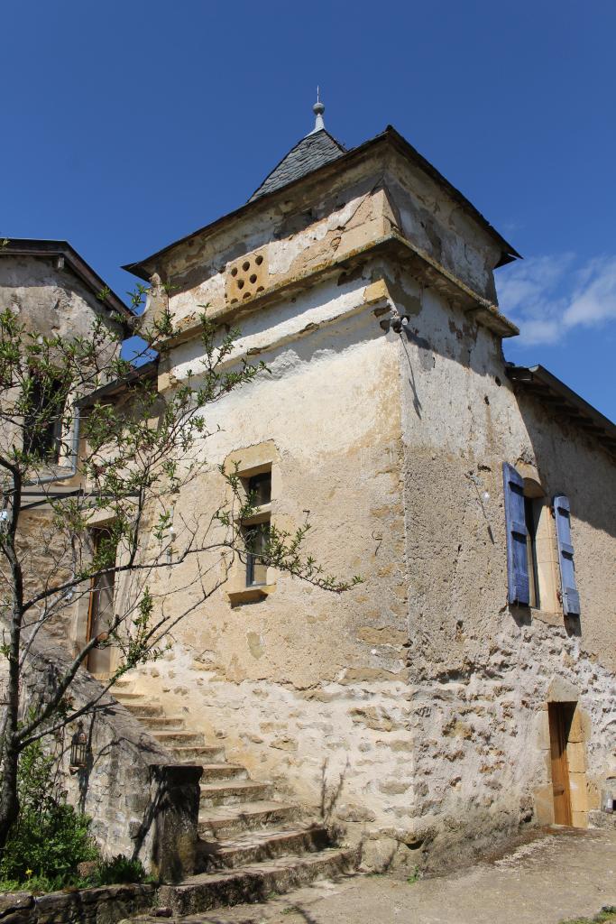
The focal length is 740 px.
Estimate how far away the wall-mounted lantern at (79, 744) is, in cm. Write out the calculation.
Edges: (80, 720), (77, 772)
Actual span ≈ 36.8 cm
Span in the image = sqrt((80 - 77)^2 + (772 - 720)^2) = 52 px
Distance from the camera = focal length * actual span / span in the image = 740 * 36.8 / 52 = 523.7 cm
